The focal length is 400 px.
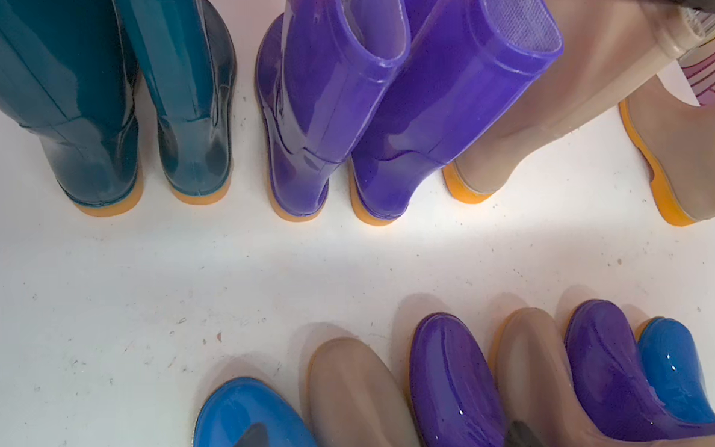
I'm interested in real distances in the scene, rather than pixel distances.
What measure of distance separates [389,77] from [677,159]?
55.4 centimetres

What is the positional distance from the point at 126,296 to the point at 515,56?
35.4cm

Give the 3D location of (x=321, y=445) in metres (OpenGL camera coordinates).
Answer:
(-0.028, -0.169, -0.334)

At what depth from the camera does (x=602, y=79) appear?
0.943 feet

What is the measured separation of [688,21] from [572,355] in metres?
0.308

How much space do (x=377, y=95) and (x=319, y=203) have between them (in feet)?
0.665

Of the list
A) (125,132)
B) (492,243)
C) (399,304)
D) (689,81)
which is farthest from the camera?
(689,81)

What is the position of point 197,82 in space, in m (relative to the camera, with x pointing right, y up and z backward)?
(-0.096, 0.080, -0.251)

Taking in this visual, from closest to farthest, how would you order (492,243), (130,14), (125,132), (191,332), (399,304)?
(130,14) < (125,132) < (191,332) < (399,304) < (492,243)

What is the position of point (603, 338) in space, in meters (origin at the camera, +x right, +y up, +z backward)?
(0.258, -0.112, -0.406)

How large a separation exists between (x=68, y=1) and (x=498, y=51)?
220 mm

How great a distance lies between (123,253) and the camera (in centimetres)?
38.0

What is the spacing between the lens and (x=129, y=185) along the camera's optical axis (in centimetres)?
36.8

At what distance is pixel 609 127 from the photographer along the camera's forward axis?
0.598 m

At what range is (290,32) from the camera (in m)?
0.254

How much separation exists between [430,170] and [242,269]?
0.200m

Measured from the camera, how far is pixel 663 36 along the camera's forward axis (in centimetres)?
25.0

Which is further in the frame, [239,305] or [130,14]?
[239,305]

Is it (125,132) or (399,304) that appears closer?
(125,132)

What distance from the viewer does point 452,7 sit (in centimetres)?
23.0

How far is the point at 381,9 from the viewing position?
0.190 meters

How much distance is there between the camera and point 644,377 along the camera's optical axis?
38.0 cm

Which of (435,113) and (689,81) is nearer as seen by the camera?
(435,113)
